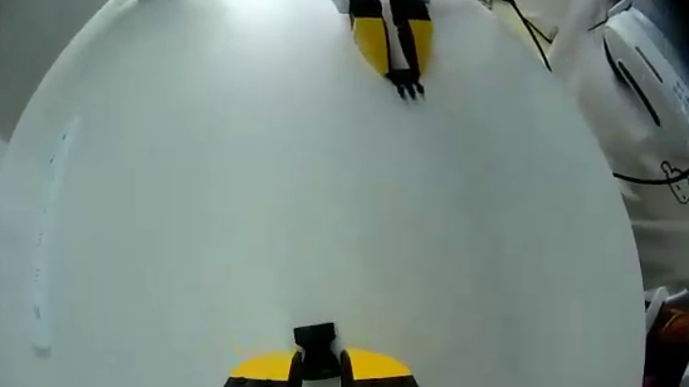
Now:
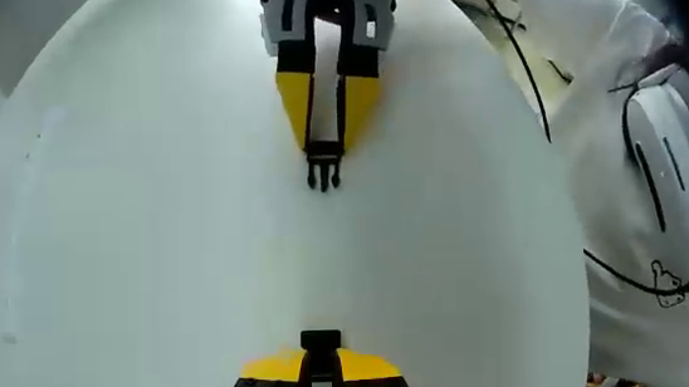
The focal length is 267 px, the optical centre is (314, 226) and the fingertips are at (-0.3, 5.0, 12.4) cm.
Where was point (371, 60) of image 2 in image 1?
[422, 10]
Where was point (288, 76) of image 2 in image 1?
[366, 20]
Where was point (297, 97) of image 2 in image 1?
[376, 36]
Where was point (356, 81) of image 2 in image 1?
[417, 23]
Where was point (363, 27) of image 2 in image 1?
out of view
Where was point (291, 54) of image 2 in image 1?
[362, 6]
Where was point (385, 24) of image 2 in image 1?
out of view
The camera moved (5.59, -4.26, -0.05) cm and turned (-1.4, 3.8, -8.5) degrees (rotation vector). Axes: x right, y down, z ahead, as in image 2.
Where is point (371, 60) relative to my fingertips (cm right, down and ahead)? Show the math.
Match in image 1: (422, 10)
Lens distortion: too large to triangulate
Depth ≈ 14.6 cm
Right of the camera ≈ 3.7 cm
Down from the camera ≈ -10.7 cm
Offset = (right, down, depth) - fingertips = (3.7, -10.7, 14.6) - (-0.3, 5.0, 12.4) = (4.0, -15.7, 2.2) cm
Would closing now pinch that exact spot? no
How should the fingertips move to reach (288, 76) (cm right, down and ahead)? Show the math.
Match in image 1: (366, 20)
Lens distortion: too large to triangulate
Depth ≈ 14.4 cm
Right of the camera ≈ -1.6 cm
Down from the camera ≈ -9.2 cm
Offset = (right, down, depth) - fingertips = (-1.6, -9.2, 14.4) - (-0.3, 5.0, 12.4) = (-1.3, -14.2, 2.0) cm
Would closing now pinch that exact spot? no
